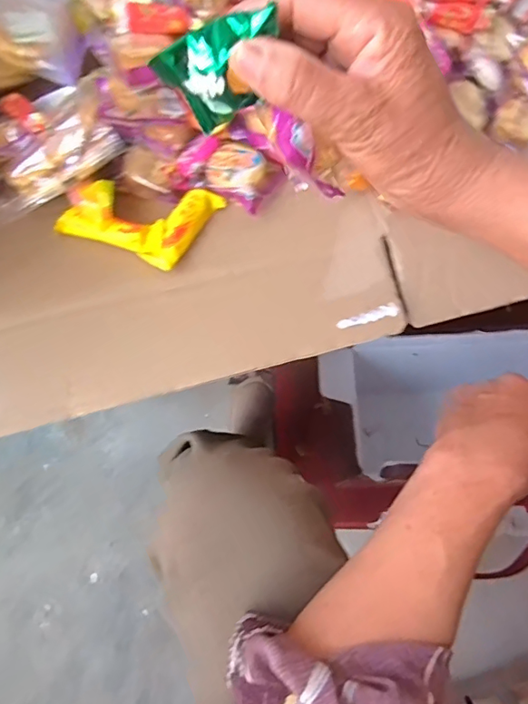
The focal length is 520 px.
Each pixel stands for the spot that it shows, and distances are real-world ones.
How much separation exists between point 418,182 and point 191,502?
0.669 ft

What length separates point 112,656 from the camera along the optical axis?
69.6 centimetres

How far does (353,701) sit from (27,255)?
0.32 meters

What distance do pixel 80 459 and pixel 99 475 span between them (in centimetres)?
3.8

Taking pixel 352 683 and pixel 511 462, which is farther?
pixel 511 462

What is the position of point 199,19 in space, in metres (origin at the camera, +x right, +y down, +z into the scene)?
(-0.043, -0.219, 0.340)

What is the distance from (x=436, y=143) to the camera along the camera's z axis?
0.22 meters

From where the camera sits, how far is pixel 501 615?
717mm

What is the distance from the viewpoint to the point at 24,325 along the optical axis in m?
0.34

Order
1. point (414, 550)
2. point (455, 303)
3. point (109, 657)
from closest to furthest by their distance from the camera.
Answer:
point (414, 550)
point (455, 303)
point (109, 657)

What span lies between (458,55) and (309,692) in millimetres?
419

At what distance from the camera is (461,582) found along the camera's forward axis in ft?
0.87

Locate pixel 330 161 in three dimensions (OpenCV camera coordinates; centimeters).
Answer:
(3.1, -8.8, 24.0)

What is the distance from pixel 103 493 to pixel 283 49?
2.279ft

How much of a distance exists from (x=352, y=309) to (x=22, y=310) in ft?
0.74

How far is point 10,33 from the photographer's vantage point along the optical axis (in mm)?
370

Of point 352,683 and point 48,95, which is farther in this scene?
point 48,95

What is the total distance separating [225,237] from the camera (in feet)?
1.18

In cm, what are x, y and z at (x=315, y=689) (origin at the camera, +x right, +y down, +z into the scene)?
(2.2, 14.2, 21.7)

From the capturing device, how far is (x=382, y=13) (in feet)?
0.70

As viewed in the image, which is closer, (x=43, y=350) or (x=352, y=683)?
(x=352, y=683)

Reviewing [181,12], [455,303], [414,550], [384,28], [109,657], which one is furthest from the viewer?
[109,657]

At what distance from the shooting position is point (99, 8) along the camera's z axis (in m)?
0.37
